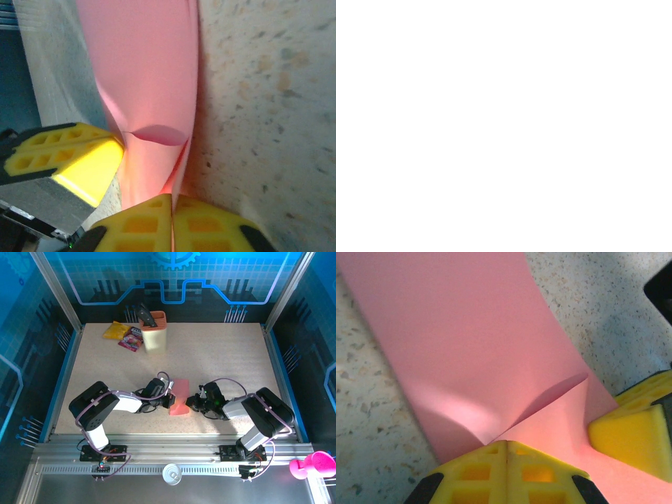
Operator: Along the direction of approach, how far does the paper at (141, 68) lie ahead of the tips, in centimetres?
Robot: 3 cm
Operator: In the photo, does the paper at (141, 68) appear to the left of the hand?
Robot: yes
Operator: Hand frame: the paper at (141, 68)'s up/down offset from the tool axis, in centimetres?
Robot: up: 5 cm
